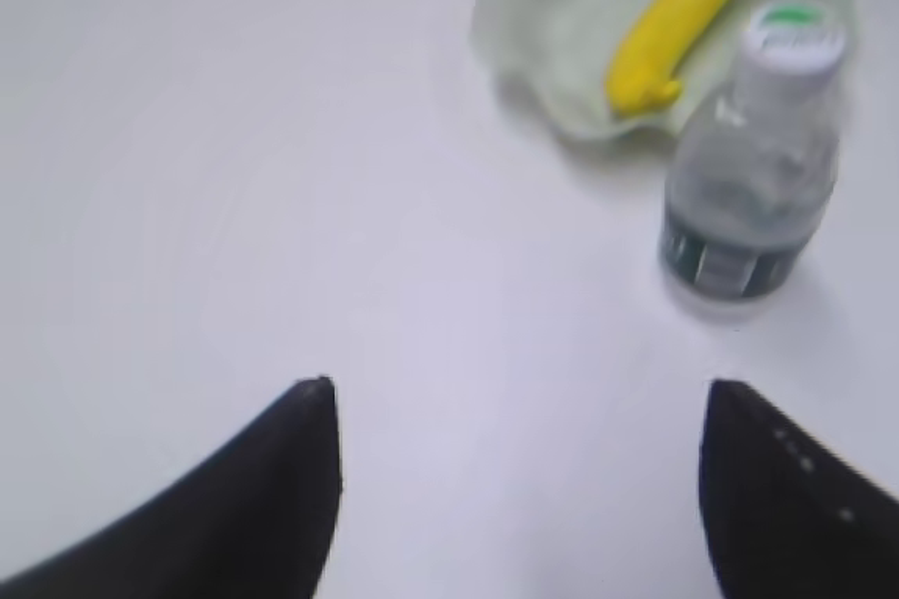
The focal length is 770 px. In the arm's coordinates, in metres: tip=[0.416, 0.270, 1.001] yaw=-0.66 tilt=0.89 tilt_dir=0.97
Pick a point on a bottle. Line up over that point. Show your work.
Bottle: at (755, 163)
Where the gripper would land: (550, 590)
Gap right in the picture ≈ 0.076 m
Gap up in the picture ≈ 0.121 m
Picture right, in the arm's axes = (cos(yaw), sin(yaw)) = (cos(-0.66), sin(-0.66)) = (0.790, -0.613)
Picture up, in the arm's axes = (-sin(yaw), cos(yaw)) = (0.613, 0.790)
Move = gap right × picture right + gap up × picture up = 0.076 × (0.790, -0.613) + 0.121 × (0.613, 0.790) = (0.134, 0.049) m
Goal = tip + move = (0.416, 0.270) + (0.134, 0.049) = (0.550, 0.319) m
Length of the move = √(0.134² + 0.049²) = 0.143 m
Lined up to begin with (within 0.02 m)? 0.143 ≥ 0.02, so no
